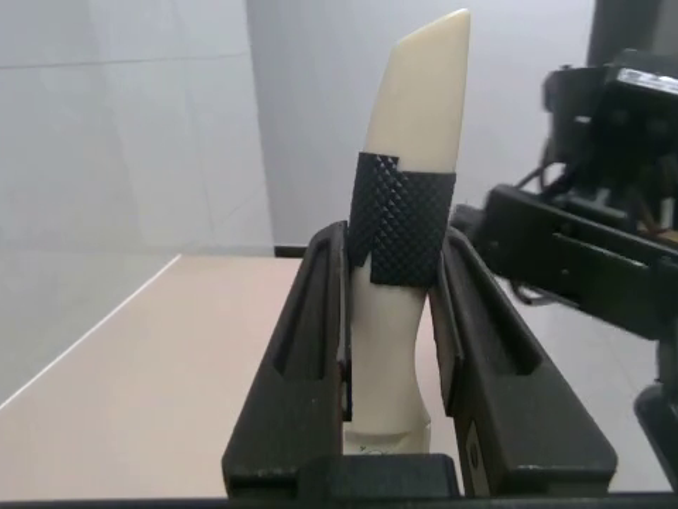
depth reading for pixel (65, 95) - 65 cm
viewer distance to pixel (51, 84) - 63 cm
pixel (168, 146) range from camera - 92 cm
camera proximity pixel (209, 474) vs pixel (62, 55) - pixel (209, 474)
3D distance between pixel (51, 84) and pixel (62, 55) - 4 cm
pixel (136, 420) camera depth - 56 cm
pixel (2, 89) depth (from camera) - 56 cm
